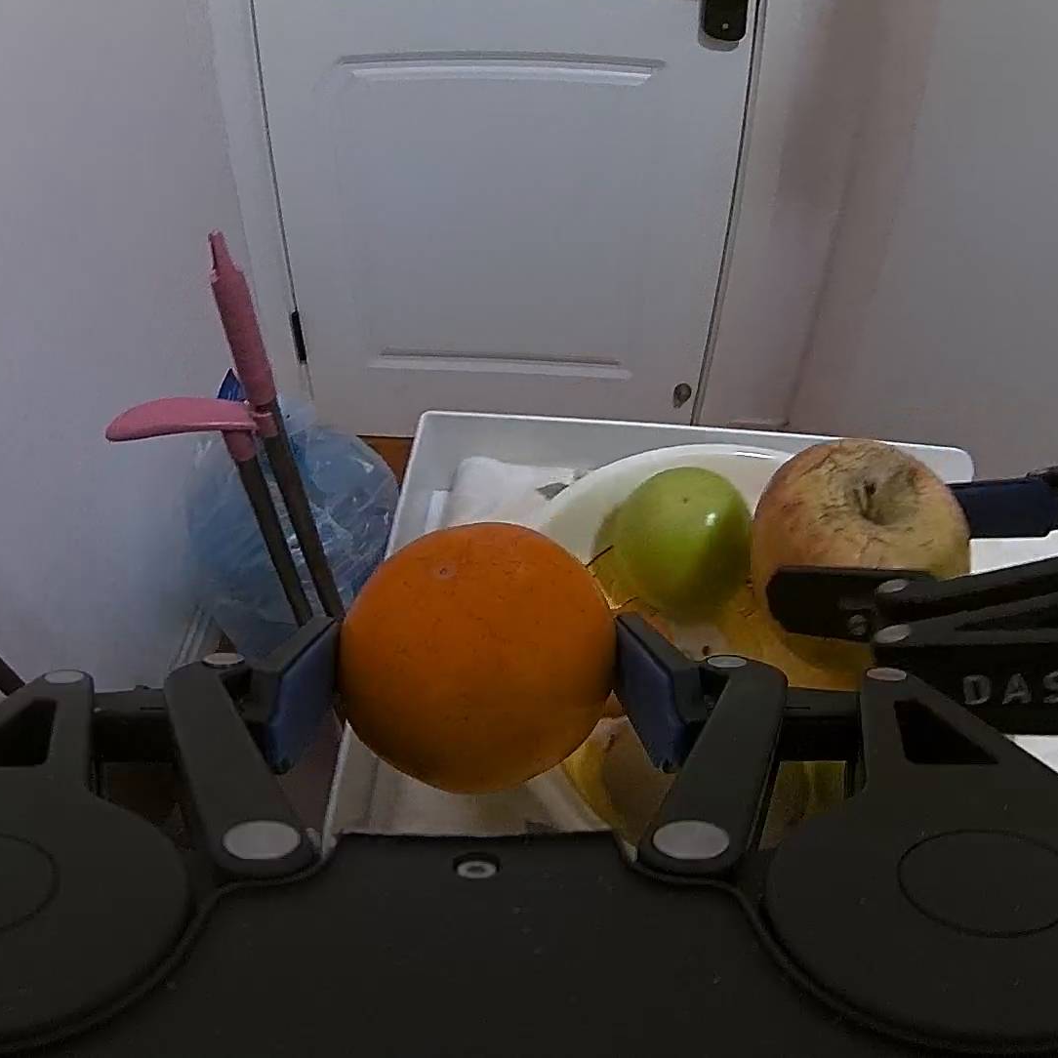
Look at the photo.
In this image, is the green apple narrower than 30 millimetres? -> no
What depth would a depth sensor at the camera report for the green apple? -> 250 millimetres
